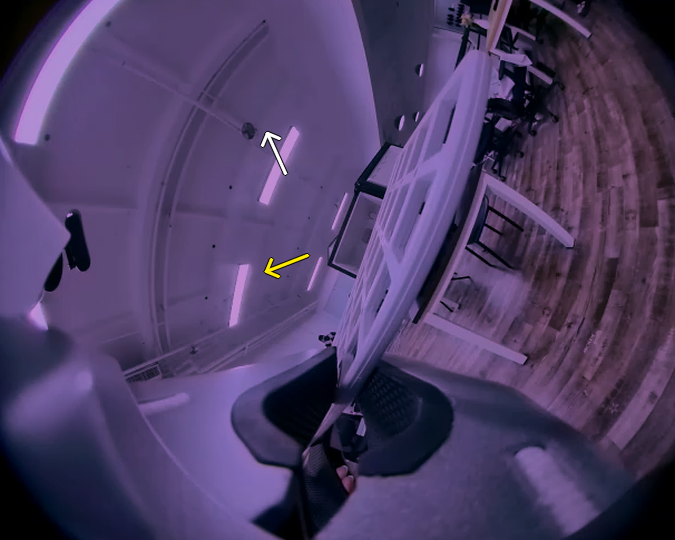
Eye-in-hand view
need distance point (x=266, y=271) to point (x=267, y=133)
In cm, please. About 261 cm
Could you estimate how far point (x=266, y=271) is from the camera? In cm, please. About 352 cm
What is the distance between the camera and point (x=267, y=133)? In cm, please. About 197 cm
